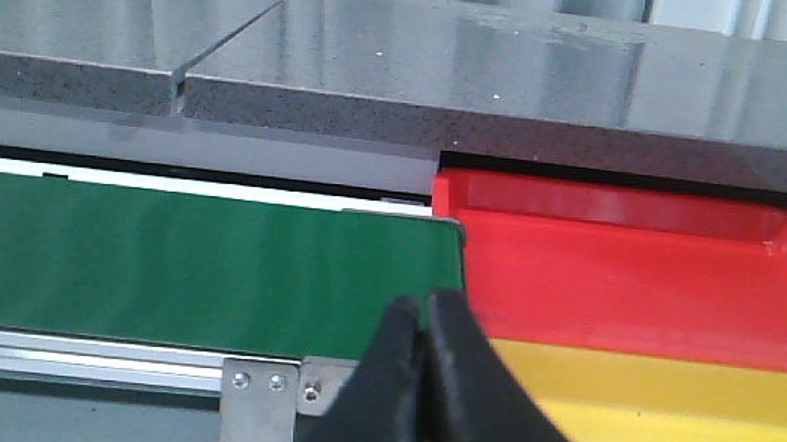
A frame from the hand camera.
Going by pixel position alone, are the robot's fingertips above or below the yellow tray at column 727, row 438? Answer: The robot's fingertips appear above the yellow tray at column 727, row 438 in the 2D image.
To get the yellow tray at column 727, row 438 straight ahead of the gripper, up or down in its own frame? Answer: Move down.
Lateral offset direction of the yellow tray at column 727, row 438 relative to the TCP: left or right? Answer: Right, I think.
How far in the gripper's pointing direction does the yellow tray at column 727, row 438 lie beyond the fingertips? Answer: 9.1 in.
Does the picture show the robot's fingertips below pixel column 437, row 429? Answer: No.
